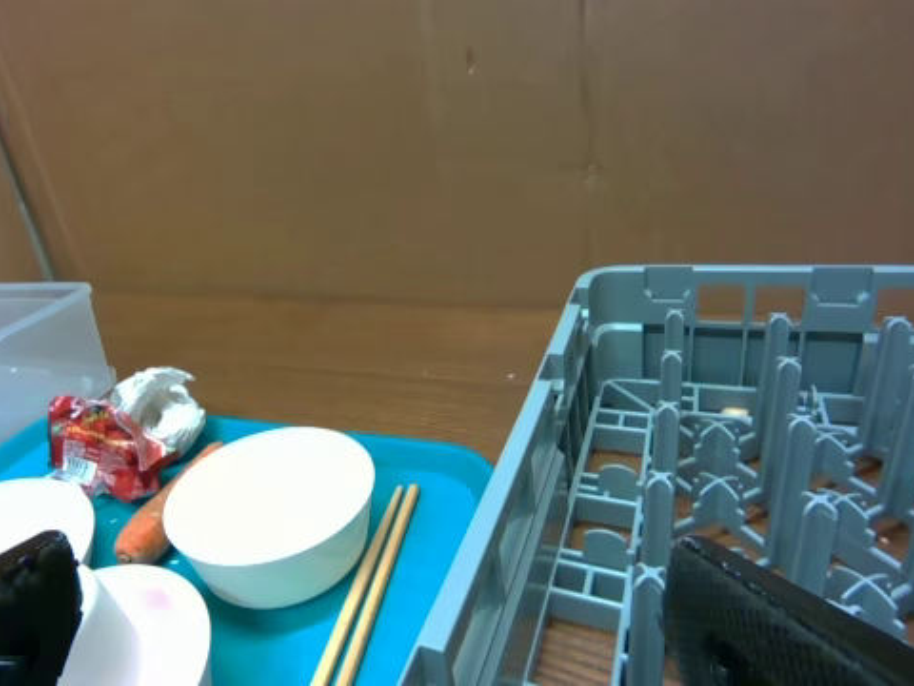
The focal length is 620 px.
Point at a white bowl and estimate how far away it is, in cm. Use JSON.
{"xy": [267, 511], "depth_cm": 34.5}
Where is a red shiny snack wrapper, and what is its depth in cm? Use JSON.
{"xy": [105, 458], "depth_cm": 45.5}
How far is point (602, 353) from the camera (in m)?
0.441
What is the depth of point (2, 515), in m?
0.425
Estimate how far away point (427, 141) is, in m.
0.615
